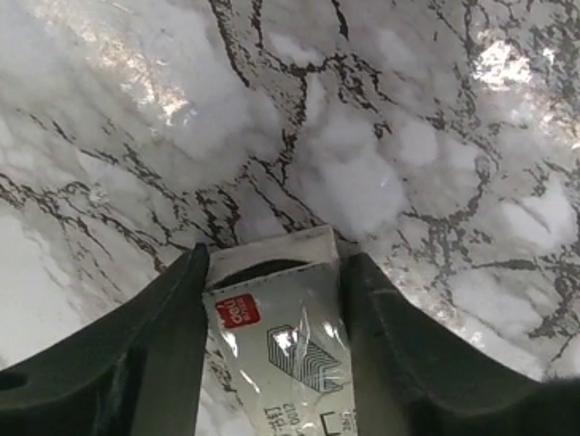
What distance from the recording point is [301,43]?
12.7 centimetres

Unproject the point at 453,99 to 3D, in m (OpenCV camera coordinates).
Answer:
(0.035, -0.025, 0.132)

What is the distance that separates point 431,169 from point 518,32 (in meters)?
0.03

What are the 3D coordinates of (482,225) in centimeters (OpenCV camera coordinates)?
(4.6, 0.2, 14.6)

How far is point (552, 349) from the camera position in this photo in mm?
163

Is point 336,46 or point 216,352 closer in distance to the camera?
point 336,46

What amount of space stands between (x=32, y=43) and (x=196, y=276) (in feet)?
0.20

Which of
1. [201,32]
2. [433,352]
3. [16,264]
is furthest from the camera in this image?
[16,264]

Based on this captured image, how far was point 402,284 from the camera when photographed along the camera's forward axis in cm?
15.5

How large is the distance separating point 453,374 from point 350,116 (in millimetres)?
72

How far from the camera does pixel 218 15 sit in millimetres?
125

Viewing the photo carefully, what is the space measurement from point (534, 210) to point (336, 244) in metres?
0.05

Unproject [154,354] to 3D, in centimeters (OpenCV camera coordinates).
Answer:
(-1.9, 2.0, 9.2)

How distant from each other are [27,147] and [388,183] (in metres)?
0.08

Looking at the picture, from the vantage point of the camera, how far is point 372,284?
119mm

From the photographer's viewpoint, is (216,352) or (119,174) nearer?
(119,174)

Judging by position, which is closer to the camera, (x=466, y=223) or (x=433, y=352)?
(x=433, y=352)

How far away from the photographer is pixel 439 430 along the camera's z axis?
0.05 meters

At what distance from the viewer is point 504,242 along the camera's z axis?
0.486 ft

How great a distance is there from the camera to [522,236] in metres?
0.15

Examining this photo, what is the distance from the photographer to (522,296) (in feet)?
0.51

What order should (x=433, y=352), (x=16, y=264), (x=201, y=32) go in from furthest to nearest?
(x=16, y=264) → (x=201, y=32) → (x=433, y=352)

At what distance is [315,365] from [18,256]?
0.08 meters
